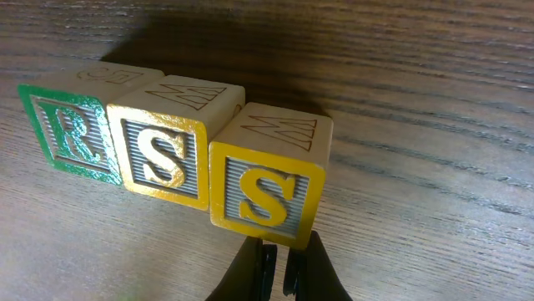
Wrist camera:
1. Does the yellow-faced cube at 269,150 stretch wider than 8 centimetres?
no
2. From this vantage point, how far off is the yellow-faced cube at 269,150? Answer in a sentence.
The z-distance from the camera to the yellow-faced cube at 269,150 is 6.9 centimetres.
